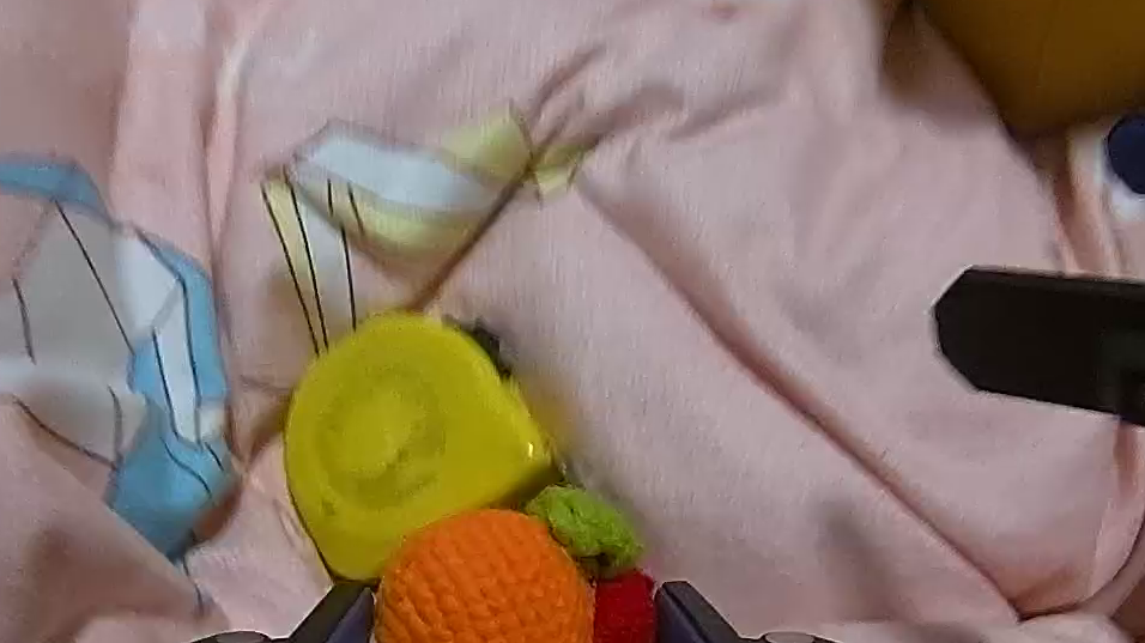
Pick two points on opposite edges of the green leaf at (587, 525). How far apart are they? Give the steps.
Actual size ≈ 2.1 cm
Opposite edges: (549, 487), (630, 570)
Size in pixels = √((630 - 549)² + (570 - 487)²) = 116 px
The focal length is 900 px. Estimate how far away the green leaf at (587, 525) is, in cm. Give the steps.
Distance from the camera = focal length × actual size / size in pixels = 900 × 2.1 / 116 = 16.3 cm
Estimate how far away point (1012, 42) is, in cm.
21.5
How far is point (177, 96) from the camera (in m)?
0.207
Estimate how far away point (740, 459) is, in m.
0.172
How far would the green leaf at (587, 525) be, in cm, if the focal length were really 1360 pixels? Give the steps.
Distance from the camera = focal length × actual size / size in pixels = 1360 × 2.1 / 116 = 24.6 cm
